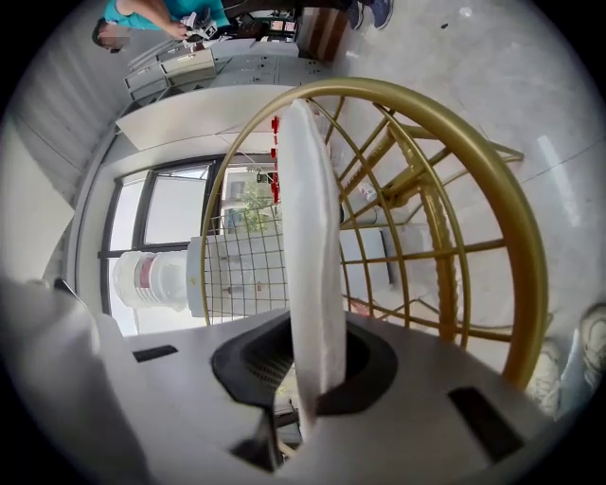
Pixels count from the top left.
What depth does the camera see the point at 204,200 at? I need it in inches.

39.2

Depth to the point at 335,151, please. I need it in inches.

30.0

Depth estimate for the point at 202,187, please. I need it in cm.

109.8

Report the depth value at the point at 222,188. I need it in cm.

108.2

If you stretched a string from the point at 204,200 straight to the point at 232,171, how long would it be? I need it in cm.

44.7

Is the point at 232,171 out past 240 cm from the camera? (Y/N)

N

